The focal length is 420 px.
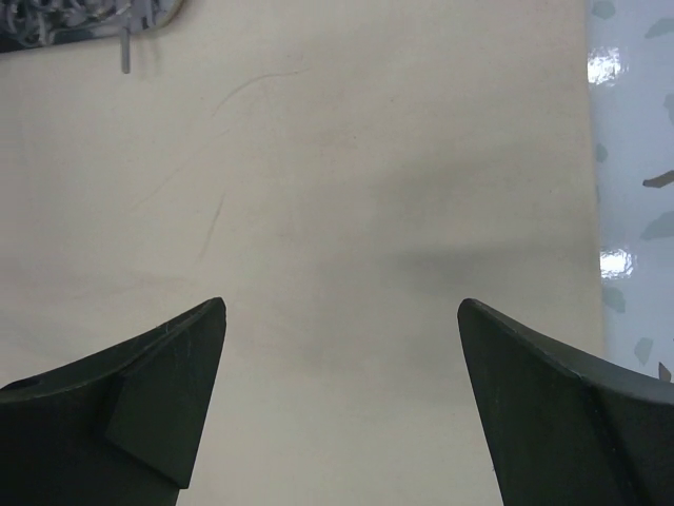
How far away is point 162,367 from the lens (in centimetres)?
9.8

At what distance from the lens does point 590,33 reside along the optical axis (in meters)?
0.178

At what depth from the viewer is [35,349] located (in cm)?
32.6

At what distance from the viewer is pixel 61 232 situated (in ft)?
0.950

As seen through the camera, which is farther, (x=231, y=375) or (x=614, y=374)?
(x=231, y=375)

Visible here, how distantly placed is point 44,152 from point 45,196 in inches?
1.20

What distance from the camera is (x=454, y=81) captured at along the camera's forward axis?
198 mm

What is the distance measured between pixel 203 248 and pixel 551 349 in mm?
215

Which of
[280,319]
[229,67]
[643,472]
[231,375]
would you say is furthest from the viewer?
[231,375]

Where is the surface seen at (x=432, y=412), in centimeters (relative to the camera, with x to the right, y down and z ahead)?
(5.1, 9.0, 24.2)

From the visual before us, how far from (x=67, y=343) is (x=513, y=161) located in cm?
33.5

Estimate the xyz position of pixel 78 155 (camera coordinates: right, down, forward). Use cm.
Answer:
(-17.6, -6.9, 27.0)

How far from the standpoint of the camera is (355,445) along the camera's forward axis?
10.34 inches

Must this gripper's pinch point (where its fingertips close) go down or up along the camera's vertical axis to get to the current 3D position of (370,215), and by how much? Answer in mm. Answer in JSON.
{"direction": "up", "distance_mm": 42}

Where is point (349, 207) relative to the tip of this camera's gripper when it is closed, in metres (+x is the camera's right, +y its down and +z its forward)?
(0.003, -0.047, 0.078)

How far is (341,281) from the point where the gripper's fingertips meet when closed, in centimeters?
8.9

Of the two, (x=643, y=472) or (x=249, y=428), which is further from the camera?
(x=249, y=428)

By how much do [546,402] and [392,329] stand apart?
15.2 cm

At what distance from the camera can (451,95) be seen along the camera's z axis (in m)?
0.199

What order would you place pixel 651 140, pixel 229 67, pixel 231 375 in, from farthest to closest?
pixel 231 375, pixel 229 67, pixel 651 140

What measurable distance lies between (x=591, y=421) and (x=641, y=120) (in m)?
0.168

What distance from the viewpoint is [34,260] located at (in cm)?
30.4

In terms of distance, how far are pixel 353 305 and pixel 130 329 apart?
0.168m

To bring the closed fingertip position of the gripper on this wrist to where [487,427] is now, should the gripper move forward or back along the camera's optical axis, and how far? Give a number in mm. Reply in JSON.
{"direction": "back", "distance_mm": 29}

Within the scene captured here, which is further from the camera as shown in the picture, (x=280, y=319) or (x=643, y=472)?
(x=280, y=319)

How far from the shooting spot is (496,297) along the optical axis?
0.709 ft

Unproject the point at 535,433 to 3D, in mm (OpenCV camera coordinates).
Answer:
(42, 38, 90)
